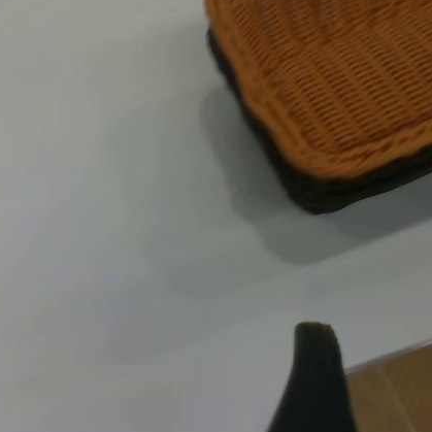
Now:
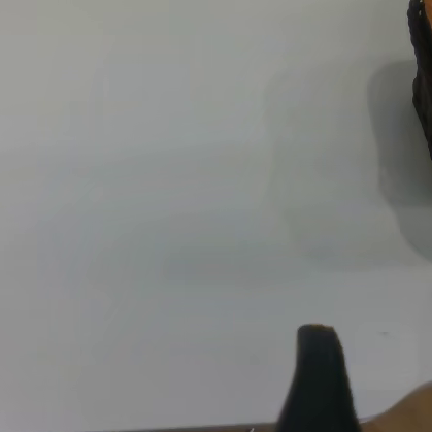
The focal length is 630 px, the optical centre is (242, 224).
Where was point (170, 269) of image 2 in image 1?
[48, 348]
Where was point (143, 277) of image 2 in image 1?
[22, 365]
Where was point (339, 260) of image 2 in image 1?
[213, 289]
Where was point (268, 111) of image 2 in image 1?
[110, 164]
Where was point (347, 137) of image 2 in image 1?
[192, 169]
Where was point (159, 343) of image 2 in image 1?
[54, 427]
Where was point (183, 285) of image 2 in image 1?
[65, 360]
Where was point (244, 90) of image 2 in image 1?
[81, 149]
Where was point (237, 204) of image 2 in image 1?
[101, 263]
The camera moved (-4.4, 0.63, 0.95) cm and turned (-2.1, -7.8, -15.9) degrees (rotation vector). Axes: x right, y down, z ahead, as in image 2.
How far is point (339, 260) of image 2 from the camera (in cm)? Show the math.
Match in image 1: (213, 289)
Lens distortion: small
Without the rotation = (213, 289) rotated by (2.1, 7.8, 15.9) degrees = (284, 267)
Shift in x = 284 − 339 = -55 px
Pixels from centre = 284 − 242 = 42 px
Depth = (focal length × move right − pixels from centre × move ahead) ÷ shift = (630 × (-4.4) − 42 × 0.95) ÷ (-55) = (-2772 − 39.9) ÷ (-55) = -2811.9 ÷ (-55) = 51.1 cm
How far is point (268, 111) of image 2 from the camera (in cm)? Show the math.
Match in image 1: (110, 164)
Lens distortion: small
Without the rotation = (110, 164) rotated by (2.1, 7.8, 15.9) degrees = (220, 120)
Shift in x = 220 − 268 = -48 px
Pixels from centre = 220 − 242 = -22 px
Depth = (focal length × move right − pixels from centre × move ahead) ÷ shift = (630 × (-4.4) − (-22) × 0.95) ÷ (-48) = (-2772 − (-20.9)) ÷ (-48) = -2751.1 ÷ (-48) = 57.3 cm
